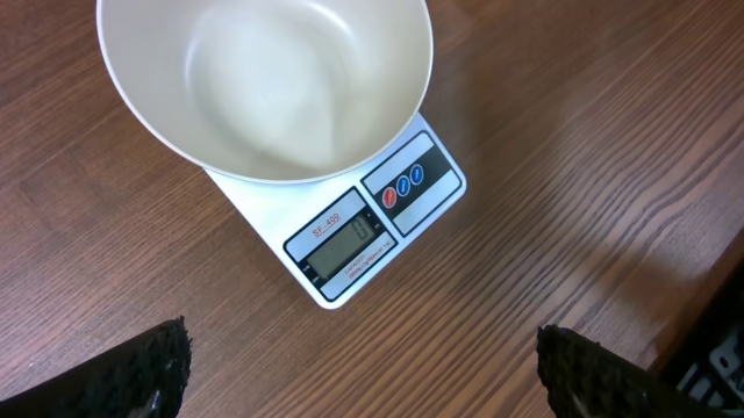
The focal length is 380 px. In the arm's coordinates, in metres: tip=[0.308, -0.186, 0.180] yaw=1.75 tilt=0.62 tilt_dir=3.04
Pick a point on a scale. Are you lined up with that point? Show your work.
Scale: pixel (337, 224)
Spot straight below the gripper: (322, 291)
Gap right in the picture ≈ 0.010 m
Gap up in the picture ≈ 0.047 m
Picture right, in the arm's axes = (cos(yaw), sin(yaw)) = (cos(1.75), sin(1.75)) = (-0.178, 0.984)
Picture up, in the arm's axes = (-sin(yaw), cos(yaw)) = (-0.984, -0.178)
Move = gap right · picture right + gap up · picture up = 0.010 · (-0.178, 0.984) + 0.047 · (-0.984, -0.178) = (-0.048, 0.001) m
Target = tip + move = (0.308, -0.186) + (-0.048, 0.001) = (0.260, -0.185) m
Length of the move = √((-0.048)² + 0.001²) = 0.048 m
Lined up (within 0.02 m)? 0.048 ≥ 0.02, so no
